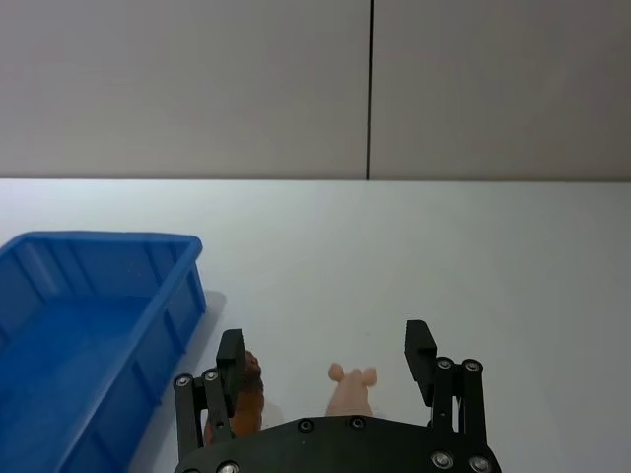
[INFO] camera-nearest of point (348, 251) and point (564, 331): Point (564, 331).
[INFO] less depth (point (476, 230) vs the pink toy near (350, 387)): The pink toy near (350, 387).
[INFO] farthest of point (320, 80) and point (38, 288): Point (320, 80).
